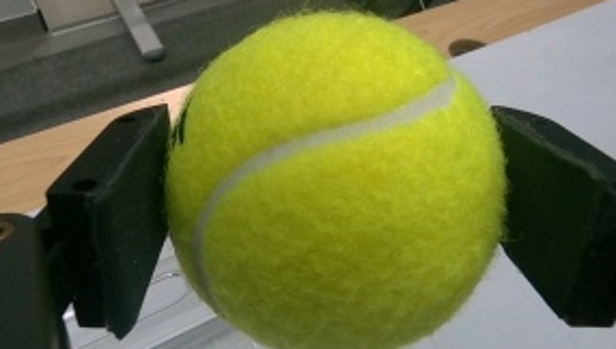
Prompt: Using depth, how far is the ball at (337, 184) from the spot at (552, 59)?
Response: It's about 46.0 cm.

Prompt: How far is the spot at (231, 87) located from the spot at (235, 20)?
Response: Around 174.5 cm, point to point.

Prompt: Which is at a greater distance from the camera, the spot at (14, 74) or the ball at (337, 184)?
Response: The spot at (14, 74) is further away.

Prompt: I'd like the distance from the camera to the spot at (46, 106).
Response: The depth is 136.6 cm.

